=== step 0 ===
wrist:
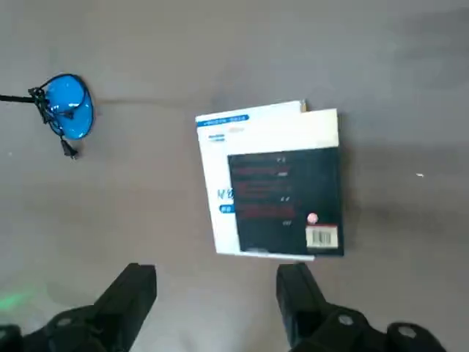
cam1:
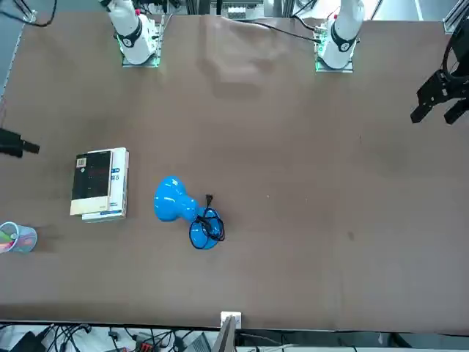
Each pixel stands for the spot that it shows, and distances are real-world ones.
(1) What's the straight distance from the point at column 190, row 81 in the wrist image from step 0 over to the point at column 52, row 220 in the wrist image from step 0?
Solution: 57.0 cm.
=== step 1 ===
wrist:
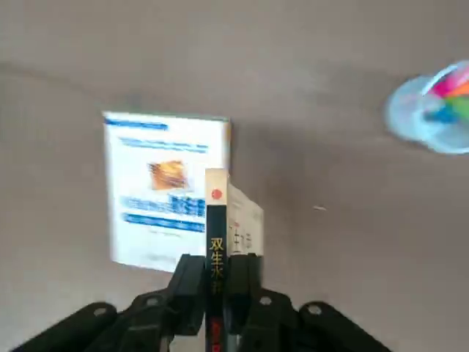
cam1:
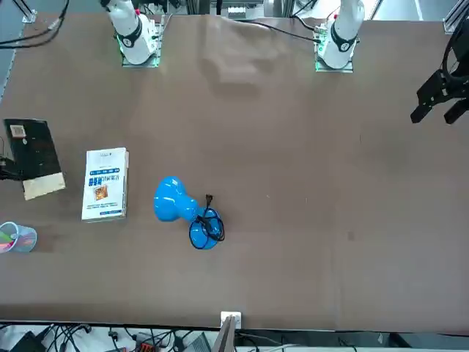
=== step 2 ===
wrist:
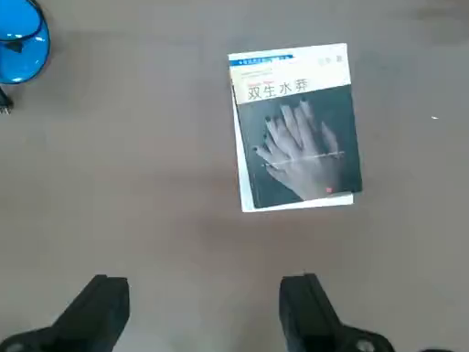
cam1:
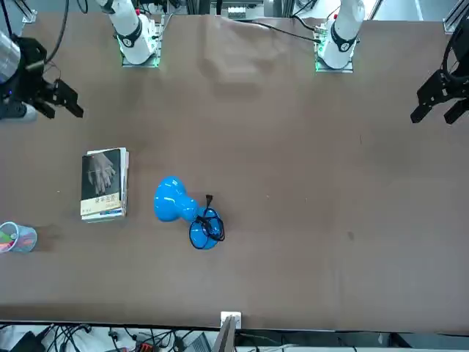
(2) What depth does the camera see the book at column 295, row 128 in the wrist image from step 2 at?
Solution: 51.7 cm.
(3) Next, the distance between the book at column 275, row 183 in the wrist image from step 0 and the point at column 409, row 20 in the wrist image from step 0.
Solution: 27.0 cm.
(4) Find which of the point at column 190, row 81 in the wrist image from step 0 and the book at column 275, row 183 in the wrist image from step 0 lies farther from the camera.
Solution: The point at column 190, row 81 in the wrist image from step 0.
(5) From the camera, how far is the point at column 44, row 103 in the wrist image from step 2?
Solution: 57.4 cm.
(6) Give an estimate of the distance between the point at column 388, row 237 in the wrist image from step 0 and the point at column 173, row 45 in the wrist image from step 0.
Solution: 47.4 cm.
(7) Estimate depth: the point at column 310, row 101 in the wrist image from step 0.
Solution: 42.6 cm.
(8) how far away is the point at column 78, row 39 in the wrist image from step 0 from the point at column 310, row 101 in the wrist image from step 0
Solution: 50.1 cm.
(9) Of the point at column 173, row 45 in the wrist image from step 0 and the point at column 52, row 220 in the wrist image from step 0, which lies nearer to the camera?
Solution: The point at column 173, row 45 in the wrist image from step 0.
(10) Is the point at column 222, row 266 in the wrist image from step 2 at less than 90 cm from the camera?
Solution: Yes.
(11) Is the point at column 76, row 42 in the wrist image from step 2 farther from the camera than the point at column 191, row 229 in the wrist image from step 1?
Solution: Yes.
